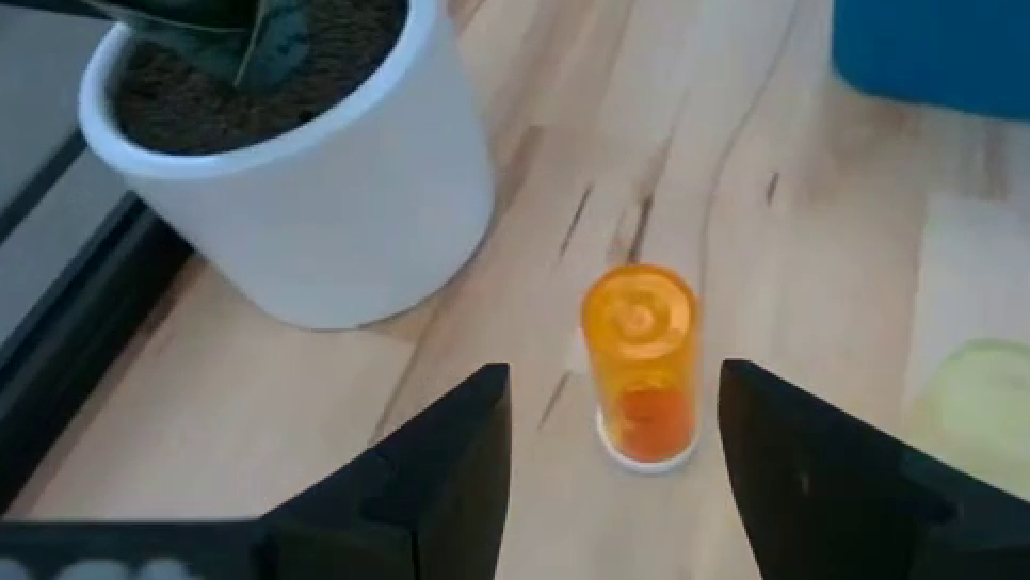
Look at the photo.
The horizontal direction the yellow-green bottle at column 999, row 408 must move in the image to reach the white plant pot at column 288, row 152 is left.
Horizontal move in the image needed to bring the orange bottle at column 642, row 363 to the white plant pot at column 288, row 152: left.
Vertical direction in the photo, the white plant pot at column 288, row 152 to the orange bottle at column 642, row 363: down.
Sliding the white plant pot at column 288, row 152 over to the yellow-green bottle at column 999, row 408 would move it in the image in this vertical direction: down.
